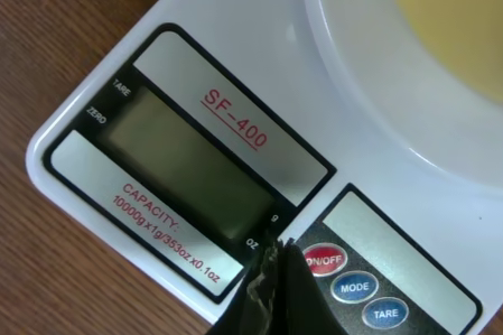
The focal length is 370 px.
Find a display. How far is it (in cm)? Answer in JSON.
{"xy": [156, 141], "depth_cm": 10.7}
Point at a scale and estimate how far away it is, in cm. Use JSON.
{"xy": [245, 129], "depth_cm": 11.0}
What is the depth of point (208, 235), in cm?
11.1
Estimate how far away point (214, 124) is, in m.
0.109
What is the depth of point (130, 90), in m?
0.105
